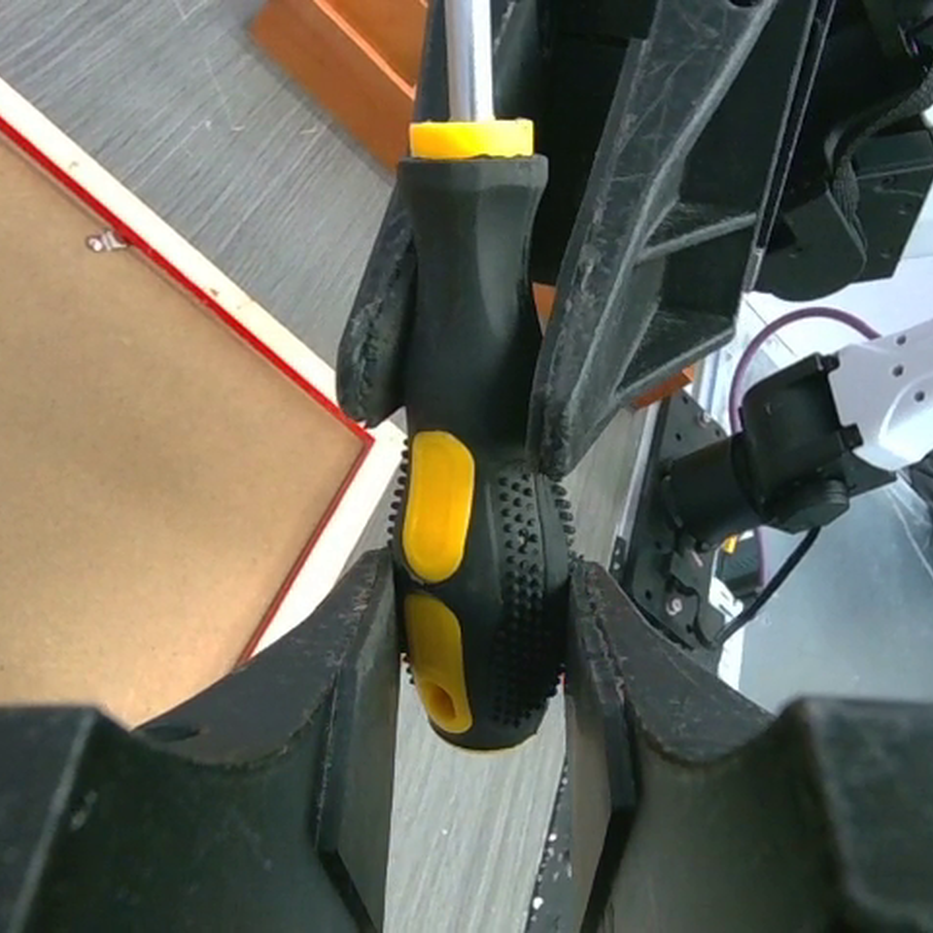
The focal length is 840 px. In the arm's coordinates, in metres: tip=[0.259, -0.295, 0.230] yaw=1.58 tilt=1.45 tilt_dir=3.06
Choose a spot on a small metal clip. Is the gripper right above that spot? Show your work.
Small metal clip: at (113, 243)
Going straight down, the gripper lands at: (112, 764)
Error right in the picture ≈ -0.050 m
Error up in the picture ≈ 0.207 m
Picture right, in the arm's axes = (cos(yaw), sin(yaw)) = (cos(1.58), sin(1.58)) = (-0.009, 1.000)
Picture up, in the arm's axes = (-sin(yaw), cos(yaw)) = (-1.000, -0.009)
Move = error right × picture right + error up × picture up = -0.050 × (-0.009, 1.000) + 0.207 × (-1.000, -0.009) = (-0.207, -0.052) m
Goal = tip + move = (0.259, -0.295) + (-0.207, -0.052) = (0.052, -0.347) m
Distance to move = √((-0.207)² + (-0.052)²) = 0.213 m
Lined up (within 0.02 m)? 0.213 ≥ 0.02, so no
